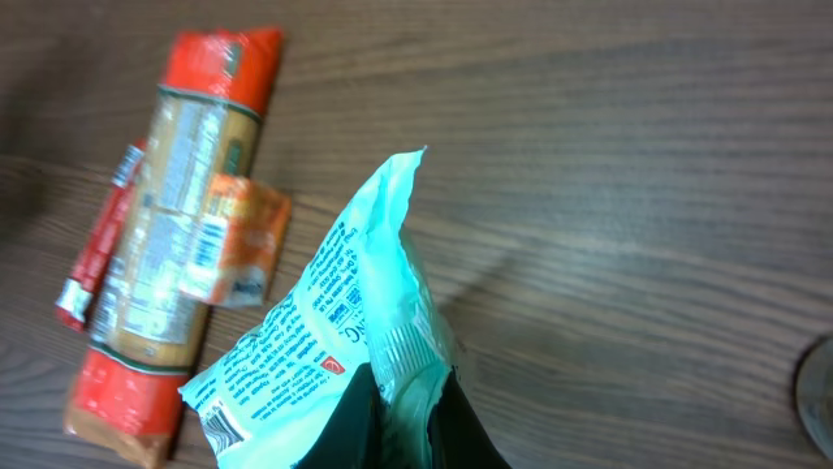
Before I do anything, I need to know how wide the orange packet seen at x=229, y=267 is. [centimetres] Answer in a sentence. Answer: A grasp on the orange packet seen at x=229, y=267 requires a jaw opening of about 5.3 cm.
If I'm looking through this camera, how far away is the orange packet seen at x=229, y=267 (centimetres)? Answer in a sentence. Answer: Along the camera's viewing axis, the orange packet seen at x=229, y=267 is 24.2 cm out.
